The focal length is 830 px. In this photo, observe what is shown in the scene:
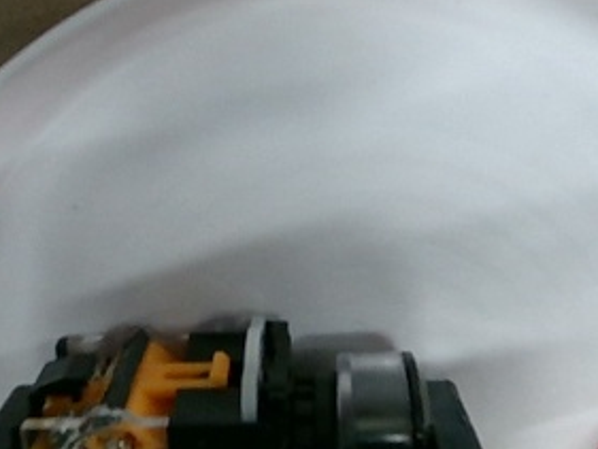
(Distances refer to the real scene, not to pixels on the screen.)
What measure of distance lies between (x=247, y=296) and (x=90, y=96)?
4.7 centimetres

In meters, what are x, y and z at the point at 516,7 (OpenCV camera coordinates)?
(0.036, -0.036, 0.132)

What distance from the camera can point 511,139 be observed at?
14.5 centimetres

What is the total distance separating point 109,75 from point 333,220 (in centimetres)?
4.7

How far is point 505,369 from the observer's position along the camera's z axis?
16.3 cm

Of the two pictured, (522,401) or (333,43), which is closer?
(333,43)

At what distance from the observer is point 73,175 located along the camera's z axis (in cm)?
14.3

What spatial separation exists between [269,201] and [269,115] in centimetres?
1.6

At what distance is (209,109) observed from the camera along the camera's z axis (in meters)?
0.140

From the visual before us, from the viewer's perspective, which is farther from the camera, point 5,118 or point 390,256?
point 390,256

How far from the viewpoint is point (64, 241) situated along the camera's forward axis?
0.148 meters

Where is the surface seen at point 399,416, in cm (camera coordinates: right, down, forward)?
(1.6, 3.1, 14.2)

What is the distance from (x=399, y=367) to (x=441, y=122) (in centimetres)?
4.4

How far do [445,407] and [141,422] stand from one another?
2.02 inches

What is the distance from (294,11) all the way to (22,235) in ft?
0.203

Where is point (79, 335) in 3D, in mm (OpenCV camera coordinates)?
(-41, 20, 156)

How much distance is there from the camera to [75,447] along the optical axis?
5.33 inches

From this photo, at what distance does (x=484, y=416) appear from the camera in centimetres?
16.7

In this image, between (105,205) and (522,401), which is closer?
(105,205)

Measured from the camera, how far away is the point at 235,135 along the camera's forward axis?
0.466 ft

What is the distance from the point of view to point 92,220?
5.77 inches
